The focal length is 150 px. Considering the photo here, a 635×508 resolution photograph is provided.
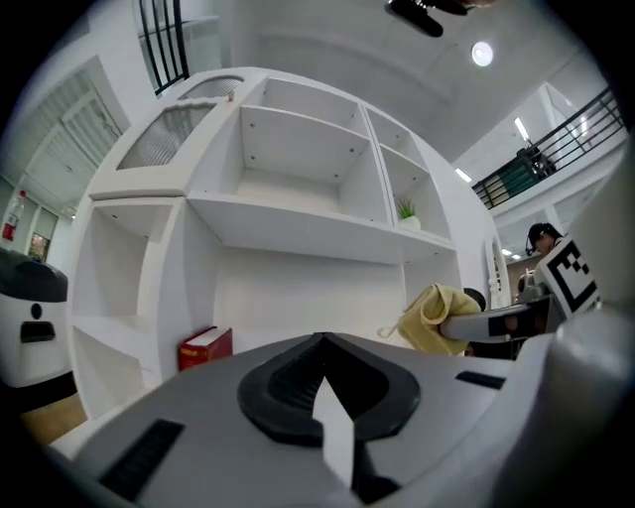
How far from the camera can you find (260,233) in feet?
1.07

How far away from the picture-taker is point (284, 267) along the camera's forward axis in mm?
470

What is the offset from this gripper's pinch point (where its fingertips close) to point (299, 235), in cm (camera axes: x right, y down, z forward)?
(-5.7, -10.2, 22.8)

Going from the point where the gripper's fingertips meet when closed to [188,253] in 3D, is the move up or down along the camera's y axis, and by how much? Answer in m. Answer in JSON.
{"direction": "up", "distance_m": 0.059}

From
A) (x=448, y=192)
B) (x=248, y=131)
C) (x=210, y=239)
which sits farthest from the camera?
(x=448, y=192)

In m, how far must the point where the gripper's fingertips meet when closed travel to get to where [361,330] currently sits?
0.46

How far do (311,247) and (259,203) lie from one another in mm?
215

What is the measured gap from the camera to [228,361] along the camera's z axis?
6.0cm

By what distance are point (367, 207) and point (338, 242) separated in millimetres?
129

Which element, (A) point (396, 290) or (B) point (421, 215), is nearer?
(B) point (421, 215)

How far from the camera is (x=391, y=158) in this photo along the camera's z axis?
0.43 metres

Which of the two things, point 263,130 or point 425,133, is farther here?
point 425,133

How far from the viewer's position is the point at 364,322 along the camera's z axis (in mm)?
505

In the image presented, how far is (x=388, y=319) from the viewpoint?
0.54 m

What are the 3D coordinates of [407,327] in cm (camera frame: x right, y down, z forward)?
(11.5, 9.4, 17.1)

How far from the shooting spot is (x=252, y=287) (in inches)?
16.81

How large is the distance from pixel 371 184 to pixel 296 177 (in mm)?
311

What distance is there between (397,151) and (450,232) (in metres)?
0.53

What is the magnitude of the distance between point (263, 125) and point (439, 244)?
1.984 ft

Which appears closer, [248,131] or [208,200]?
[208,200]

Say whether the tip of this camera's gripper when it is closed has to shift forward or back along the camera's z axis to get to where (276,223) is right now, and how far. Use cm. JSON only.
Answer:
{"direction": "forward", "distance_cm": 17.2}

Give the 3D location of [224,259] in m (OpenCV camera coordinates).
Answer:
(-0.293, 0.008, 0.413)

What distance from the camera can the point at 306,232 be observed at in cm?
32.0

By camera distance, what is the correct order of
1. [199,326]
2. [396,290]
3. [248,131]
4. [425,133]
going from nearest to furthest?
[199,326], [248,131], [396,290], [425,133]

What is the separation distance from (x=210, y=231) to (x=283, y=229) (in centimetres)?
17.5

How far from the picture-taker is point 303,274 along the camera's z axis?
19.03 inches

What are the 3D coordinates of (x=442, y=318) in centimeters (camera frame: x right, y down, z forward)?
(13.5, 7.0, 13.3)
